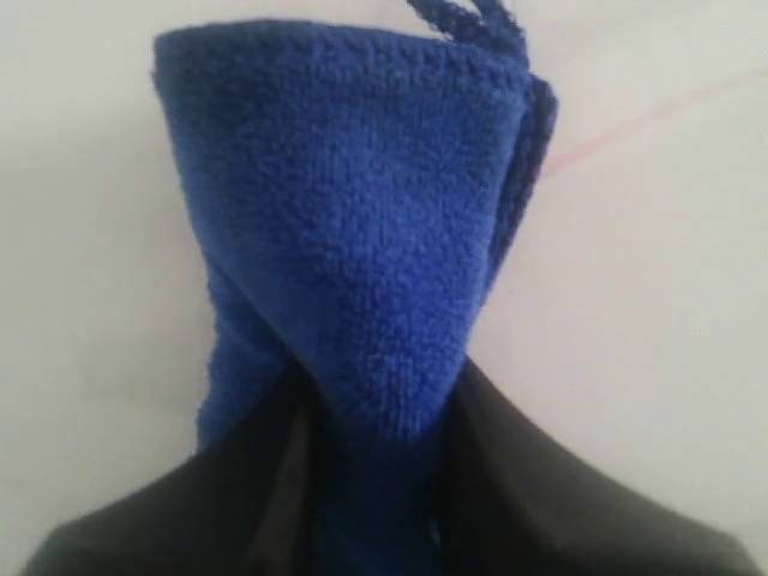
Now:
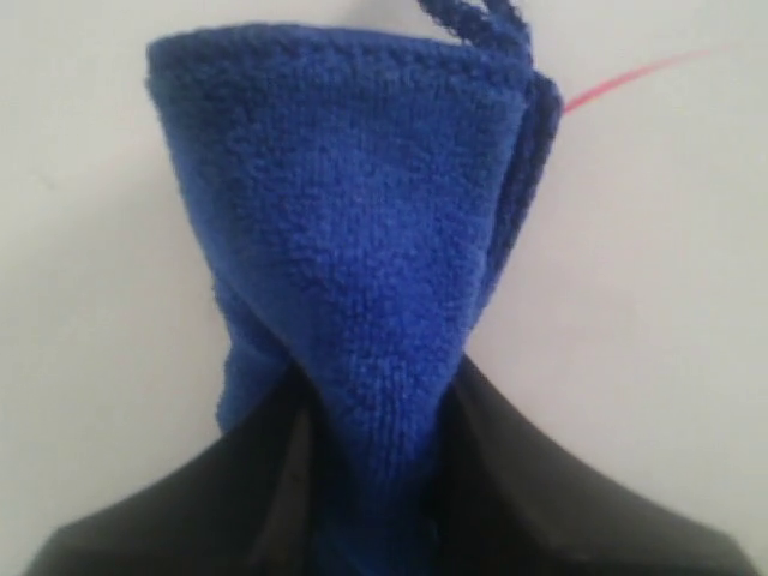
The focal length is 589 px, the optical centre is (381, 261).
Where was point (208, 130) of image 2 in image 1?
moved
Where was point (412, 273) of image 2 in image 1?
moved
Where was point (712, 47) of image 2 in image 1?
out of view
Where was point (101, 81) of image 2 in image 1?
out of view
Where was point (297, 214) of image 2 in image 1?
moved
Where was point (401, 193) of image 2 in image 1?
moved
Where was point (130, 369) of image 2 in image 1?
hidden
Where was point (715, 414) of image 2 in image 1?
out of view
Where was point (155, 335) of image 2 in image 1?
hidden
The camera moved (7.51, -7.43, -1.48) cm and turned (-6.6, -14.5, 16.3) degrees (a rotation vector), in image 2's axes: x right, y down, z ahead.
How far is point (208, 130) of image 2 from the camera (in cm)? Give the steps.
Match in image 1: it moved, so can't triangulate
Estimated depth ≈ 8.6 cm
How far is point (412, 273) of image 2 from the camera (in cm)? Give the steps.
Match in image 1: it moved, so can't triangulate
Estimated depth ≈ 9.2 cm
